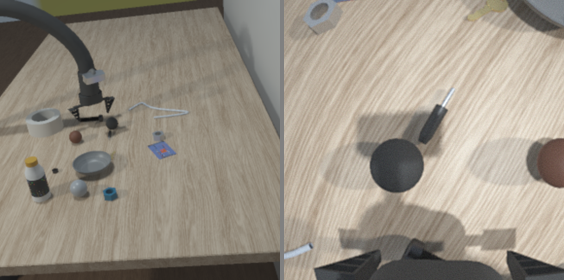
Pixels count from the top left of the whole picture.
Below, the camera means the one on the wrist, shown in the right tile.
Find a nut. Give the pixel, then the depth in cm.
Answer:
[319,11], 18.8 cm

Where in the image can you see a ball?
[397, 165]

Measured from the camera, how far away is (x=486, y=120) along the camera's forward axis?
0.575ft

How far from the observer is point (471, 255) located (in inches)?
6.78

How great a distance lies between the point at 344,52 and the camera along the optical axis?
190 millimetres

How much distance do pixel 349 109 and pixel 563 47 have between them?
20.2 cm

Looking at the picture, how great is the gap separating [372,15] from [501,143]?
16.7 cm

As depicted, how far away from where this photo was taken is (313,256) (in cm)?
18.7

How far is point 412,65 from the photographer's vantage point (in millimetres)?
183

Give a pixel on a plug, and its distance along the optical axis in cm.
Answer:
(435, 119), 16.9 cm

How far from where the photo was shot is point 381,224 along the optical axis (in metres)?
0.181

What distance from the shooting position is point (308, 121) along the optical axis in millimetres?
191

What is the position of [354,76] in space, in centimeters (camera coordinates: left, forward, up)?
(6.2, 18.8, 5.8)

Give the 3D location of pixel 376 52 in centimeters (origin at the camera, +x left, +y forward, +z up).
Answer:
(4.4, 18.7, 7.9)

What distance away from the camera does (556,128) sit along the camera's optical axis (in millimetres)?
169

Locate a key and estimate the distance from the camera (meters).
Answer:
[489, 7], 0.176 meters
